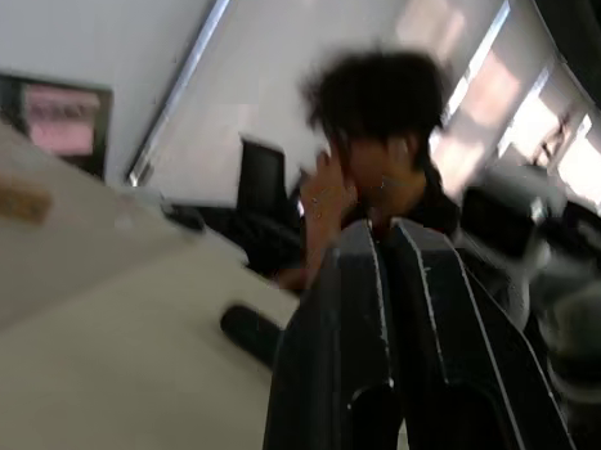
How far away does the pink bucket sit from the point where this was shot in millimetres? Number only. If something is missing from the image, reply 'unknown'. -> unknown
